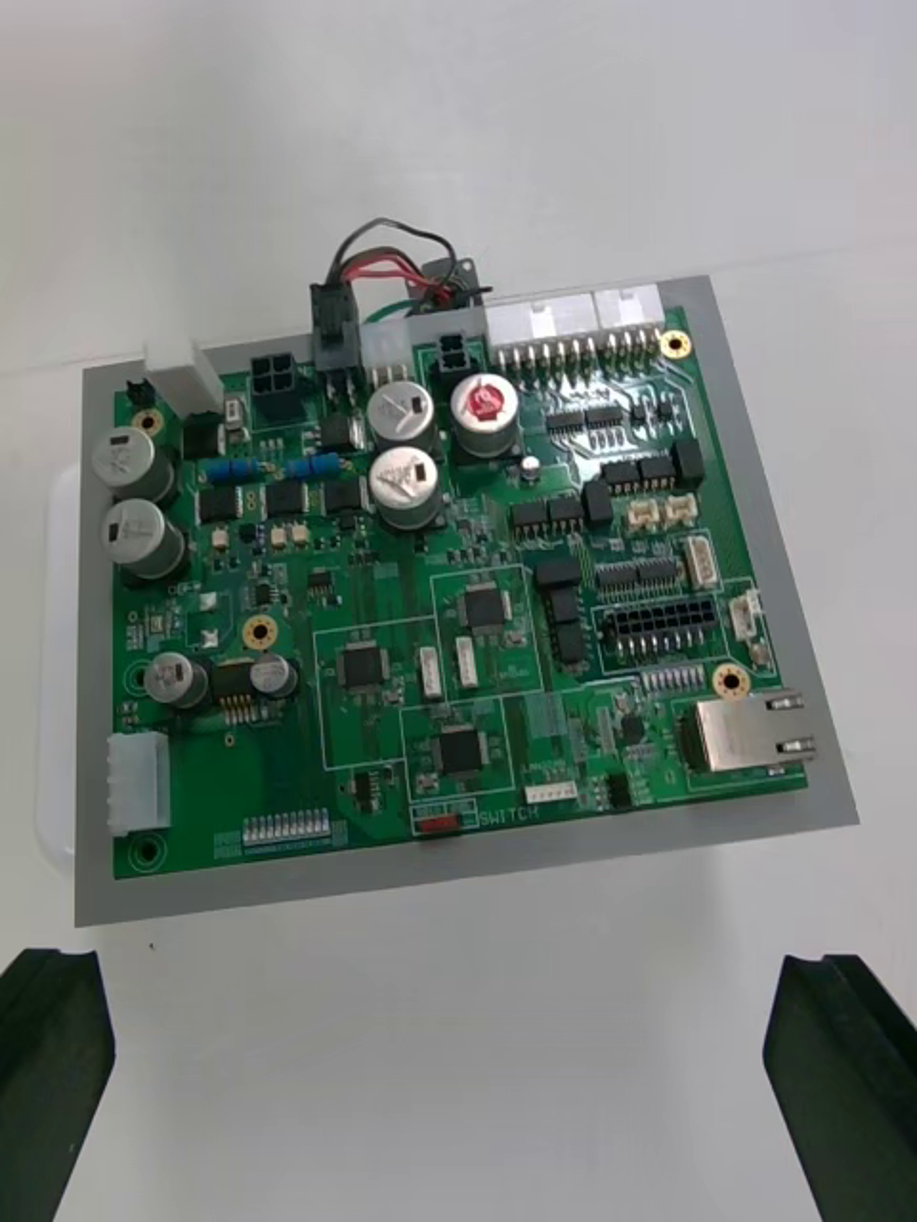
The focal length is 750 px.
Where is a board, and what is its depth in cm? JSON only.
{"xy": [606, 690], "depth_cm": 18.9}
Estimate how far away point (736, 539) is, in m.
0.20
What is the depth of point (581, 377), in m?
0.21
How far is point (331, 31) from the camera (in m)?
0.47
